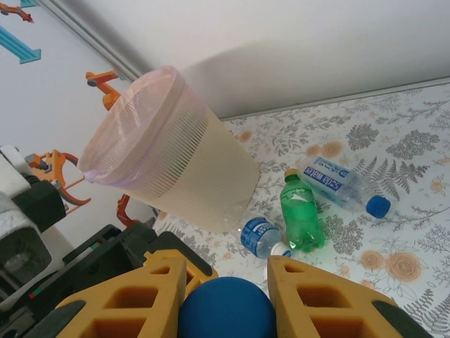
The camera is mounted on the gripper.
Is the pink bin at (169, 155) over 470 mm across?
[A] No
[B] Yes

[A] No

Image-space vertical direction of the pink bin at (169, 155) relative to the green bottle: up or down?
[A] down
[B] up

[B] up

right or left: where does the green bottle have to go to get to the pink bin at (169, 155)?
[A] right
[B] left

[B] left

